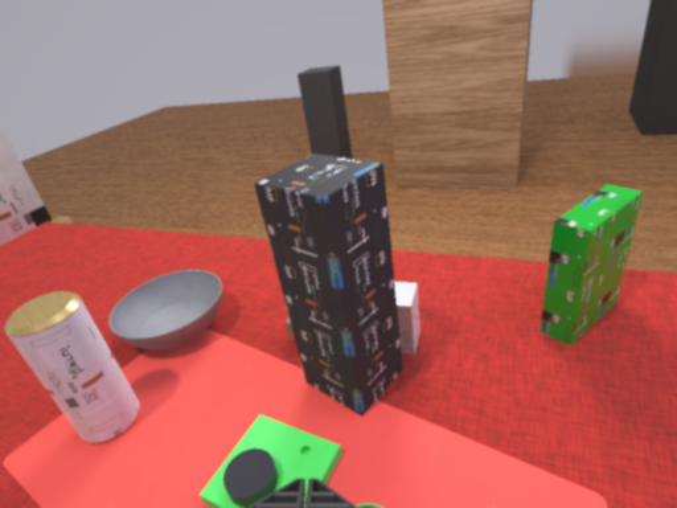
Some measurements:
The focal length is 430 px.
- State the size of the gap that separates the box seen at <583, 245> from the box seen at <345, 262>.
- approximately 14.1 centimetres
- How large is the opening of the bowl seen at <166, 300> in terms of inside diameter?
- approximately 12.3 centimetres
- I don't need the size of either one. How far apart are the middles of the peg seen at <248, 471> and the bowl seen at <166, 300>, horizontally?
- approximately 24.3 centimetres
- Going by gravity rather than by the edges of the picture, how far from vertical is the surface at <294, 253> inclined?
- approximately 0 deg
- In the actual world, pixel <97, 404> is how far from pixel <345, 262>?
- approximately 24.9 centimetres
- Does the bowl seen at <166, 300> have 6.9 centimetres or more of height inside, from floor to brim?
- no
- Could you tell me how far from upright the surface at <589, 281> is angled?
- approximately 0 deg
